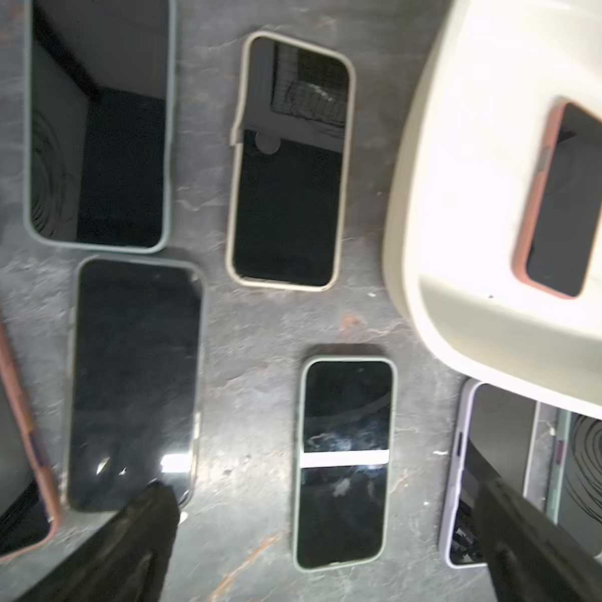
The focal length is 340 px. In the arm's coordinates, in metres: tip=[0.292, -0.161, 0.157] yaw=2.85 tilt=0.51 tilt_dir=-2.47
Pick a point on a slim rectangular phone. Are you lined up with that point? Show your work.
Slim rectangular phone: pixel (139, 306)
Going straight down, the gripper lands at: (261, 368)
Gap right in the image ~ -0.075 m
Gap up in the image ~ 0.043 m
Image right, in the arm's axes = (cos(yaw), sin(yaw)) = (cos(2.85), sin(2.85)) = (-0.958, 0.287)
Image up, in the arm's axes = (-sin(yaw), cos(yaw)) = (-0.287, -0.958)
Move = gap right * image right + gap up * image up = -0.075 * (-0.958, 0.287) + 0.043 * (-0.287, -0.958) = (0.060, -0.063) m
Goal = tip + move = (0.292, -0.161) + (0.060, -0.063) = (0.352, -0.224) m
Length of the move = sqrt(0.060**2 + (-0.063)**2) = 0.087 m
Lined up (within 0.02 m)? 0.087 >= 0.02, so no
